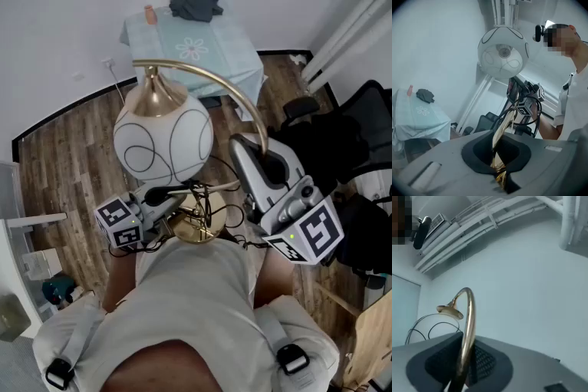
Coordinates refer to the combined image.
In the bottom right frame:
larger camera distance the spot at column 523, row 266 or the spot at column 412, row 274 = the spot at column 412, row 274
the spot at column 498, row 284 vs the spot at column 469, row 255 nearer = the spot at column 498, row 284
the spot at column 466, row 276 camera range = 1.61 meters
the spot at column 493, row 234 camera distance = 1.66 meters
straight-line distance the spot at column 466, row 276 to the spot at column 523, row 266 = 0.98 meters
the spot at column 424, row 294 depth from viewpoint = 1.77 meters
